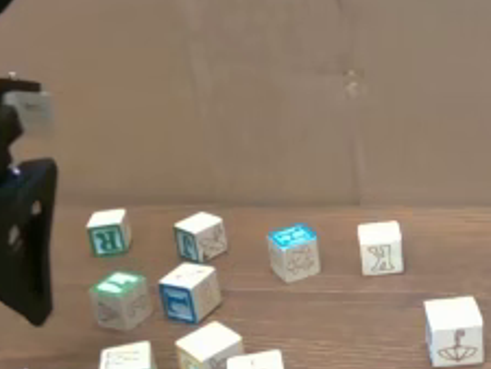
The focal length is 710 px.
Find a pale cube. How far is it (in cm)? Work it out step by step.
Location: (450, 315)
Opposite edges: (454, 298), (454, 365)
Size in pixels = 365 - 298 = 67 px
True size ≈ 3.9 cm
Depth = focal length · true size / size in pixels = 710 · 3.9 / 67 = 41.3 cm
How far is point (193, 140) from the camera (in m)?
0.678
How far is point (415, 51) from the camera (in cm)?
57.2
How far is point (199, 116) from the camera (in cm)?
66.4
